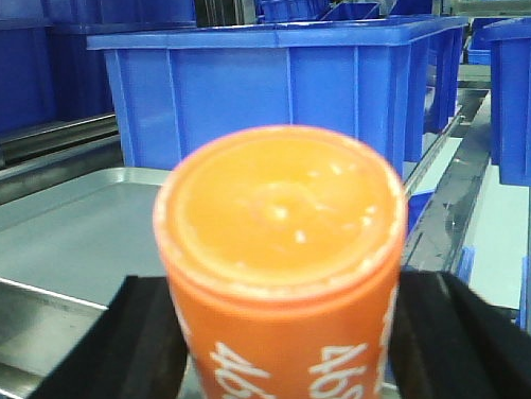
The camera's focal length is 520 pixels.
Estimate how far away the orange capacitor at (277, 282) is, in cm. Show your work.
Actual size ≈ 3.9 cm
Opposite edges: (167, 282), (397, 282)
Size in pixels = 397 - 167 = 230 px
Distance from the camera = focal length · actual size / size in pixels = 520 · 3.9 / 230 = 8.8 cm
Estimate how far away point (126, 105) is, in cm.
60.0
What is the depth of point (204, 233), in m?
0.088
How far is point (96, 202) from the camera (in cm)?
55.2
